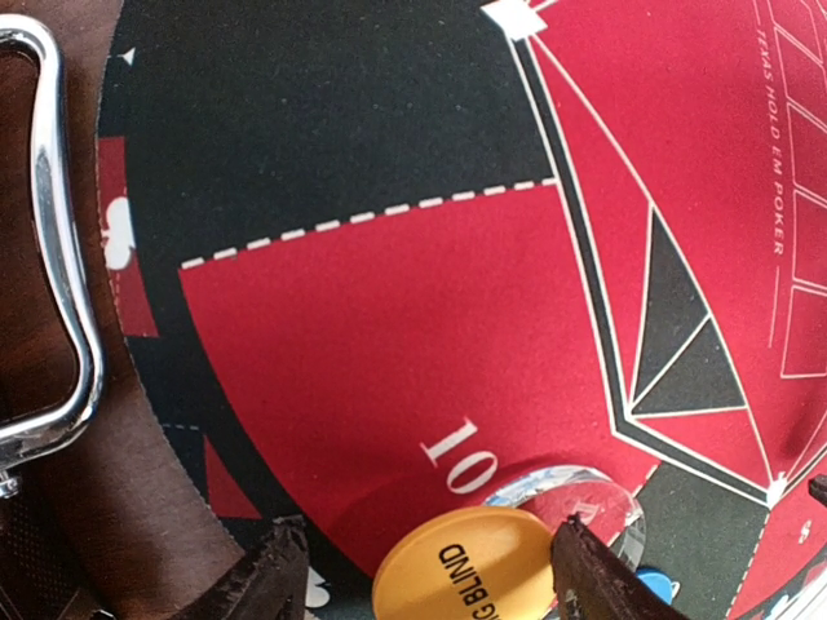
Distance and direction, both horizontal and vertical, from the gripper's aim to the thin orange button seen at x=478, y=562?

1.1 cm right / 0.2 cm down.

how far away is the thin orange button seen at x=478, y=562 from the camera in this shot

About 9.1 cm.

